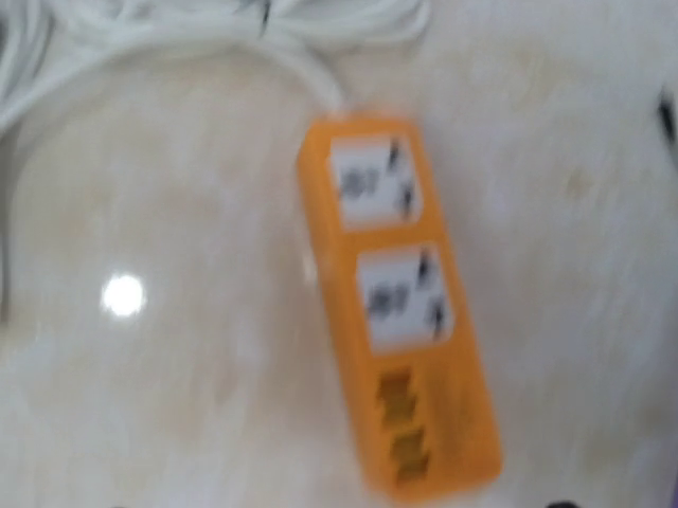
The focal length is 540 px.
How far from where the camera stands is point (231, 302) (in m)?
0.219

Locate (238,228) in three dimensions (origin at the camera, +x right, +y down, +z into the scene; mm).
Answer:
(-41, -11, 229)

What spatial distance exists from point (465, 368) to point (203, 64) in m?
0.182

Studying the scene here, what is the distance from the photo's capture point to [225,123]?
241mm

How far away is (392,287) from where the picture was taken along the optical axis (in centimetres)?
20.2

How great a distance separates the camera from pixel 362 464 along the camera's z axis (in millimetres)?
207

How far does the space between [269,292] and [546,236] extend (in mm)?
140

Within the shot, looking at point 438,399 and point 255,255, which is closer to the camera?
point 438,399

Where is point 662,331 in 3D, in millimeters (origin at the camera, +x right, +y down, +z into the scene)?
(175, 41, 259)

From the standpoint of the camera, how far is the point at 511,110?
0.277 m

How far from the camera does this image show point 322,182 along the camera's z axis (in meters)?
0.207

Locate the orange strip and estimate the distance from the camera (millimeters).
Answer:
[397,307], 200 millimeters

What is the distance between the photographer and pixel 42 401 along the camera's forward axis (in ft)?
0.634

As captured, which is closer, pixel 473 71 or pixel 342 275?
pixel 342 275

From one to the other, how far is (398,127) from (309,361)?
104mm

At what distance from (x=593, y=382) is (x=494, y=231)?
0.089 meters

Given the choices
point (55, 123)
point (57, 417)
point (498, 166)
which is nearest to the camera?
point (57, 417)

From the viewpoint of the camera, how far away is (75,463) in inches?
7.47
